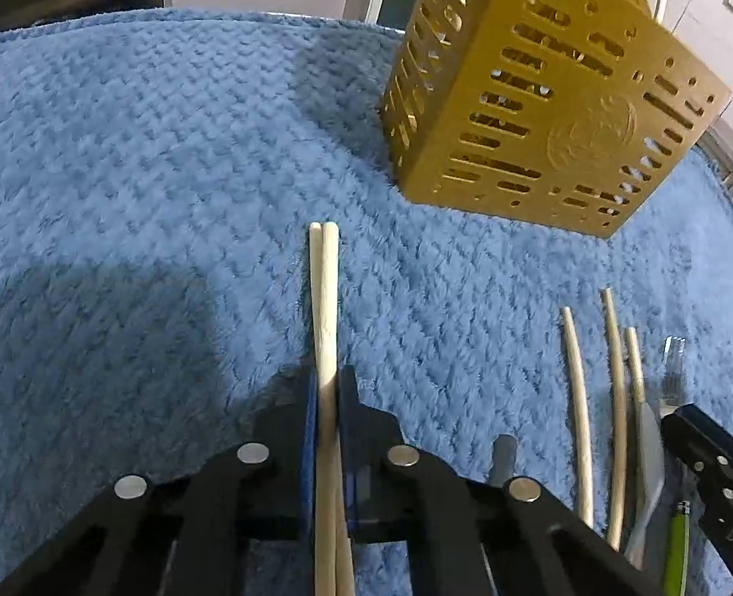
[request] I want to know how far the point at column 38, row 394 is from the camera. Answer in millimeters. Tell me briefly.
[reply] Close to 96 mm.
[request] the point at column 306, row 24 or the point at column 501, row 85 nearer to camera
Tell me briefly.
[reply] The point at column 501, row 85 is closest.
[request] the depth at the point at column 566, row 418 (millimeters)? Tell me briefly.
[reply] 147 mm from the camera.
